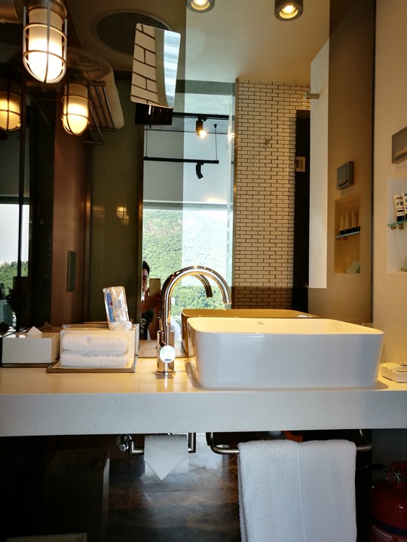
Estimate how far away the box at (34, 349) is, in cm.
126.1
